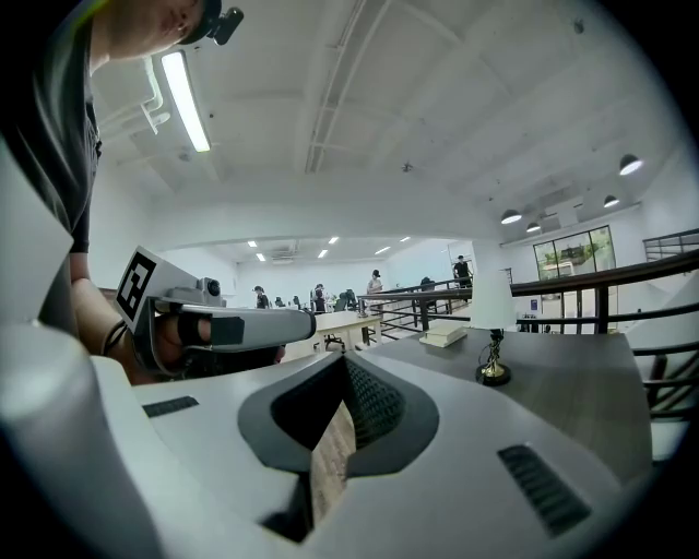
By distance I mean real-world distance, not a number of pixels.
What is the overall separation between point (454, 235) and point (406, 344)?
415.9cm

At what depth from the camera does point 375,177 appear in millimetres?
3243

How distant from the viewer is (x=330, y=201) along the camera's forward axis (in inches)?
115.65

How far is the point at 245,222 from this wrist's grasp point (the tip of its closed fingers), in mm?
3100

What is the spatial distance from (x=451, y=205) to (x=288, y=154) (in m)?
4.158

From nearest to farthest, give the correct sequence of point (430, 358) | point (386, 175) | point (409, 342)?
1. point (430, 358)
2. point (409, 342)
3. point (386, 175)

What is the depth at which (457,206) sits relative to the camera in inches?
156.97

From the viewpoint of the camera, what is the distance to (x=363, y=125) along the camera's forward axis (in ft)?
6.762

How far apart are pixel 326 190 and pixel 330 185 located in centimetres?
15.9

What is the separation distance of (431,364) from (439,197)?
4488mm

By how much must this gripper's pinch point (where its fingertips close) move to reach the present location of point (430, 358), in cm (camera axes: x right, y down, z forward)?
(41.4, 35.3, 61.3)

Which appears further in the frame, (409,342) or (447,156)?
(447,156)

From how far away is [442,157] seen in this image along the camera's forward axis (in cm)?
280.5

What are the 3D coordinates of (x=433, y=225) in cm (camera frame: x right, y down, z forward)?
(206.7, -125.1, 369.3)

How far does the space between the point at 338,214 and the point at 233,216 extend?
1.872 metres

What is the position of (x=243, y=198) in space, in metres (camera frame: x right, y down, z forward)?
(-1.858, -1.386, 2.472)

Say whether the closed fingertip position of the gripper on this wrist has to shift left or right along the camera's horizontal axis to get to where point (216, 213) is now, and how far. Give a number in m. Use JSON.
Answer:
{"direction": "left", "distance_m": 2.278}

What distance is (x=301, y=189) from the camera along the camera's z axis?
2787 mm

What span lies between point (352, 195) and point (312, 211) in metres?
0.860

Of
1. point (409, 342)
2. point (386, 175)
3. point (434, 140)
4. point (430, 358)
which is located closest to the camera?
point (430, 358)

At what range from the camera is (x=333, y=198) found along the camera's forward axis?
2.959 m

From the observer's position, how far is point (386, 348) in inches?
37.79

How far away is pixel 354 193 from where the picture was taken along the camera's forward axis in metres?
3.090

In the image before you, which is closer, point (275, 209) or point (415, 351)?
point (415, 351)

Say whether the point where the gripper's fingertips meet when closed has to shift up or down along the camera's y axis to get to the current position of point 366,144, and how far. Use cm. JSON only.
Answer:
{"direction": "up", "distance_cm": 239.9}

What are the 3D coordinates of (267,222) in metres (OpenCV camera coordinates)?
(-1.387, -0.929, 2.583)

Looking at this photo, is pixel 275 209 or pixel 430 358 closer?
pixel 430 358
